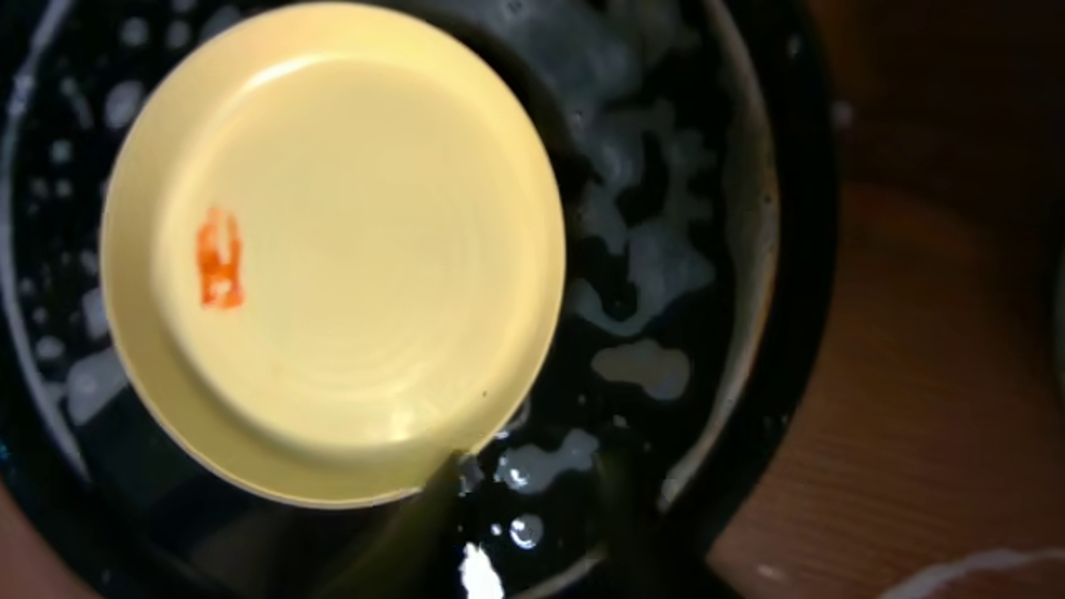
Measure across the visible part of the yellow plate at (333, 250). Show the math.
Physical size ≈ 18.6 cm
Edges: (100, 256), (564, 256)
Apparent size = 564 − 100 = 464 px
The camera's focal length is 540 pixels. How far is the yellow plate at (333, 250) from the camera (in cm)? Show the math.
Depth = focal length × physical size / apparent size = 540 × 18.6 / 464 = 21.6 cm
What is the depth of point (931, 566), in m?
0.190
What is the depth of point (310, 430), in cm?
22.5
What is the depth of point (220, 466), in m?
0.214
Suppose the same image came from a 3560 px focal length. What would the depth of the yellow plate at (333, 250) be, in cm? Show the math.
Depth = focal length × physical size / apparent size = 3560 × 18.6 / 464 = 142.7 cm
